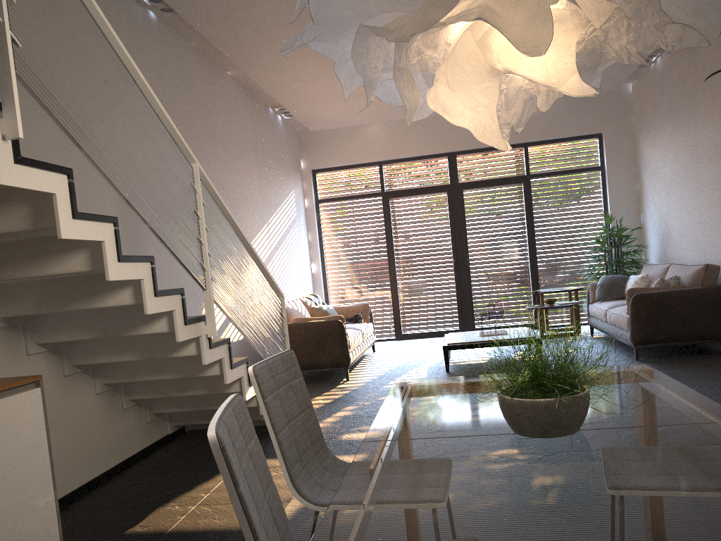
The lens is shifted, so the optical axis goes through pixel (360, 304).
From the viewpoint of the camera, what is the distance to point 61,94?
2.36 meters

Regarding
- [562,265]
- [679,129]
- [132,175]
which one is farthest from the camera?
[562,265]

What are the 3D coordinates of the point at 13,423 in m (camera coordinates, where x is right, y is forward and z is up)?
(-1.35, 2.42, -0.46)

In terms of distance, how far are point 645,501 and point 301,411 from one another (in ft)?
4.43

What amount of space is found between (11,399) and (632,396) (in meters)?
2.26

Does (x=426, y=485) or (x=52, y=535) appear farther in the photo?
(x=52, y=535)

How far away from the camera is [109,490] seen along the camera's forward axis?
12.5ft

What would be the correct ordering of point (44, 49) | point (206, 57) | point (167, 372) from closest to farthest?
1. point (44, 49)
2. point (167, 372)
3. point (206, 57)

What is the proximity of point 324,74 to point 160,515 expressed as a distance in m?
5.28

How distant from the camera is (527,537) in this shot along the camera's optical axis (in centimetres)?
105

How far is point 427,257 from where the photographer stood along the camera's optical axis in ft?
33.1

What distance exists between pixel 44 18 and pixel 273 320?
2.76 meters

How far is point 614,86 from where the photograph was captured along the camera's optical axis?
8.83 meters

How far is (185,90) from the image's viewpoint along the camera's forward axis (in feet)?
19.2

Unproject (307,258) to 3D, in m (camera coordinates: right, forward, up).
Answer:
(-0.85, 9.98, 0.73)

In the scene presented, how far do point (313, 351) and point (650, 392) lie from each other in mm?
5069

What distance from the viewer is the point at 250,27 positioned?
550 cm

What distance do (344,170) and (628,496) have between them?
30.9ft

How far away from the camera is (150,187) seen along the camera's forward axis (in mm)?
2985

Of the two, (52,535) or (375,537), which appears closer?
(375,537)

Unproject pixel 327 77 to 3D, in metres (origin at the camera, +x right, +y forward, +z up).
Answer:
(-0.37, 7.11, 2.60)

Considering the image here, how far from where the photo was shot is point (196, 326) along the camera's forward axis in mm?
3491

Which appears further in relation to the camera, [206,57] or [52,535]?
[206,57]
